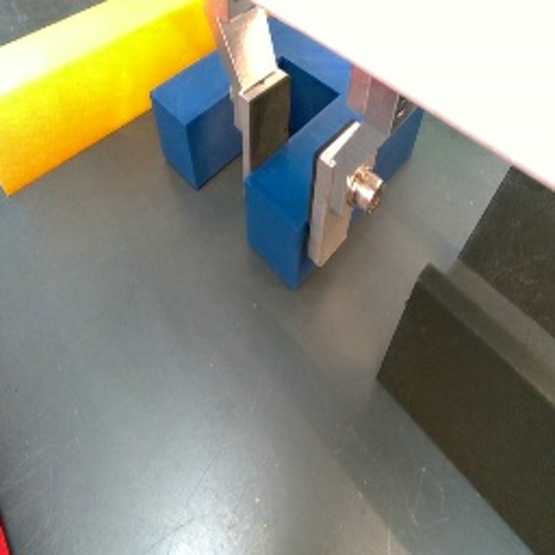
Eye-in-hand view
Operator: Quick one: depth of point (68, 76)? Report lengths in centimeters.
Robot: 17 cm
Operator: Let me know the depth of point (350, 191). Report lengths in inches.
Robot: 5 in
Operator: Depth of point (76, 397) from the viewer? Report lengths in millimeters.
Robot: 129 mm
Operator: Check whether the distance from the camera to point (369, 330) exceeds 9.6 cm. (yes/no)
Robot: yes
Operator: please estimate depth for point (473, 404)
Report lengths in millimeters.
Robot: 96 mm
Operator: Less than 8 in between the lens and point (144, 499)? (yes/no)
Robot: yes
